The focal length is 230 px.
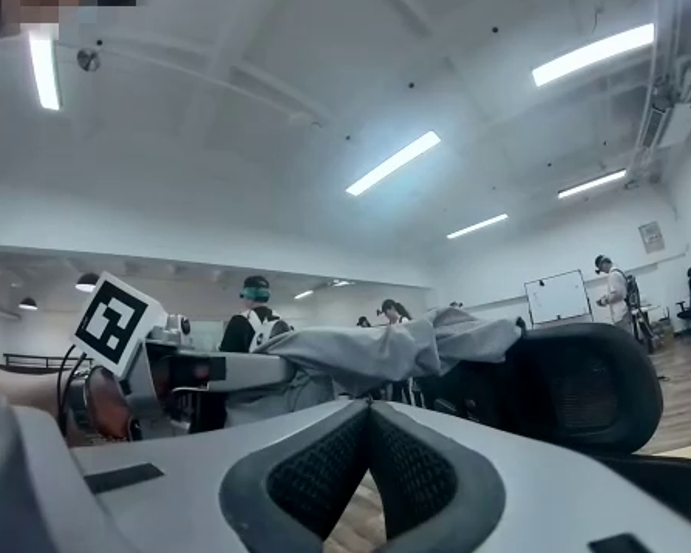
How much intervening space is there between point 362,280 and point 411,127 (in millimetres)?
3062

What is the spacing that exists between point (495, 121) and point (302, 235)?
11.887 ft

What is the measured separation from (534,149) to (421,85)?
2219 mm

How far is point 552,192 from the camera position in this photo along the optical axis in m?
3.585

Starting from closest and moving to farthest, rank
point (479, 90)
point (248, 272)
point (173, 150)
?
1. point (479, 90)
2. point (173, 150)
3. point (248, 272)

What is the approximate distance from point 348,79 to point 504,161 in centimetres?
282.9

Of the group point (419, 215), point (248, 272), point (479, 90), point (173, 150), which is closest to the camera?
point (479, 90)

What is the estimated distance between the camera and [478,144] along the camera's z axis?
299.1 cm

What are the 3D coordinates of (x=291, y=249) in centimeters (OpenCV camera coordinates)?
(-97.0, -48.7, 416.2)

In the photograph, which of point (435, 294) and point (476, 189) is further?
point (435, 294)

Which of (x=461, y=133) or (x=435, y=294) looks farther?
(x=435, y=294)

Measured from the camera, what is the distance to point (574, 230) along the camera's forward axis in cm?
349.2

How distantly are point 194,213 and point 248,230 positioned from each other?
2.932 ft

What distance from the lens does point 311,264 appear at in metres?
4.349

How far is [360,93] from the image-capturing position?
93.99 inches

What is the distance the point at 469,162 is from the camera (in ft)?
11.121

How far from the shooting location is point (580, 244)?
3.385 m

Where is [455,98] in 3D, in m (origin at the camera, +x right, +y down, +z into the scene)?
(1.296, -2.240, 2.323)

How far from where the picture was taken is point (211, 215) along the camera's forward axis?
3450mm

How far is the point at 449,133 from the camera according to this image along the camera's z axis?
2873 mm

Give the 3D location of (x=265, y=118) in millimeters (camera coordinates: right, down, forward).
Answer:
(-1022, -1962, 2571)

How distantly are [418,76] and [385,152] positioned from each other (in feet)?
4.069

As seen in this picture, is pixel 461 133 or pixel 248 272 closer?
pixel 461 133
